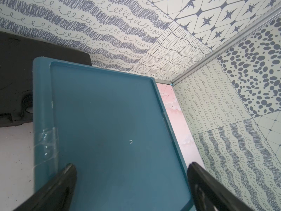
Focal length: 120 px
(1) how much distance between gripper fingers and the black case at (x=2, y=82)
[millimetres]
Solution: 291 mm
